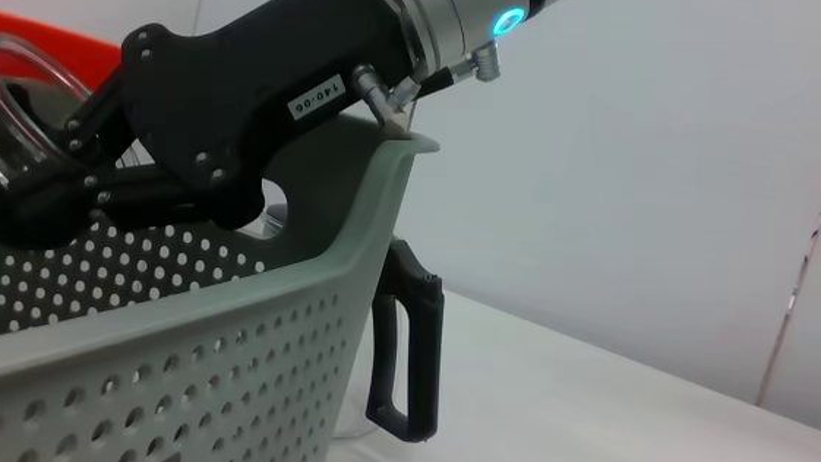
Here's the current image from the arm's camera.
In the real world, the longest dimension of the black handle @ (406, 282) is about 10.4 centimetres.
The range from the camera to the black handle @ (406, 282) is 48.6 centimetres.
